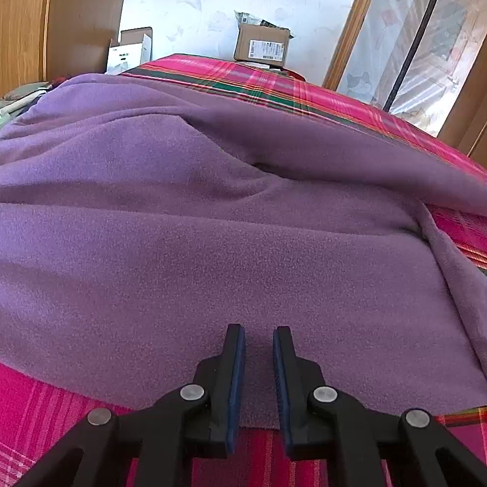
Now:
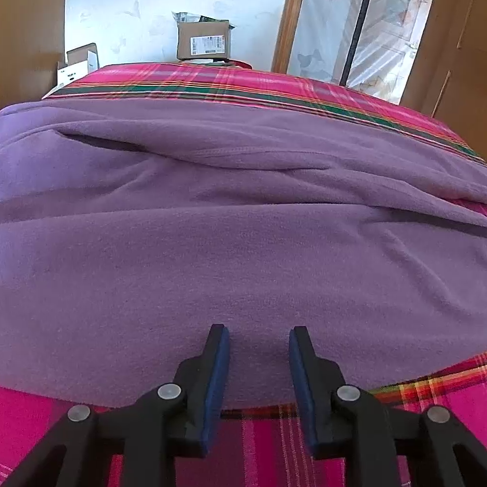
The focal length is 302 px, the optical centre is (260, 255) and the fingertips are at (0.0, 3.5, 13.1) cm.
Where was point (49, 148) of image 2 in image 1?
[177, 137]
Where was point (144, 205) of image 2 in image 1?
[280, 221]
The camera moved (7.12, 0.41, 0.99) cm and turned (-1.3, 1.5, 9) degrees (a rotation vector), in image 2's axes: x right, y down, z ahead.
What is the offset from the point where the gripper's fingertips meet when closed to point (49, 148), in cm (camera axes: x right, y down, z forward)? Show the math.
Same point in image 1: (177, 137)
Lens distortion: too large to triangulate
Depth by eye: about 14.9 cm
Right of the camera: about -13.4 cm
Down from the camera: about -6.8 cm
From the fingertips = (right, down, depth) - fingertips = (-13.4, -6.8, 14.9) - (0.0, 3.5, 13.1) = (-13.4, -10.3, 1.8) cm
Between the fingers? no
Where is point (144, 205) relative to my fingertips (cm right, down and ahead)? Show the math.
Same point in image 1: (280, 221)
Lens distortion: small
Corrected for the turn = (280, 221) rotated by (1.3, -1.5, -9) degrees = (266, 212)
Parallax in x = 266 - 144 = 122 px
Pixels from centre = 266 - 260 = 6 px
Depth = (focal length * move right - pixels from centre * move ahead) / parallax = (302 * 7.12 - 6 * 0.99) / 122 = (2150.24 - 5.94) / 122 = 2144.3 / 122 = 17.6 cm
Right of the camera: about -7.1 cm
Down from the camera: about -3.1 cm
From the fingertips = (right, down, depth) - fingertips = (-7.1, -3.1, 17.6) - (0.0, 3.5, 13.1) = (-7.1, -6.6, 4.5) cm
Between the fingers? no
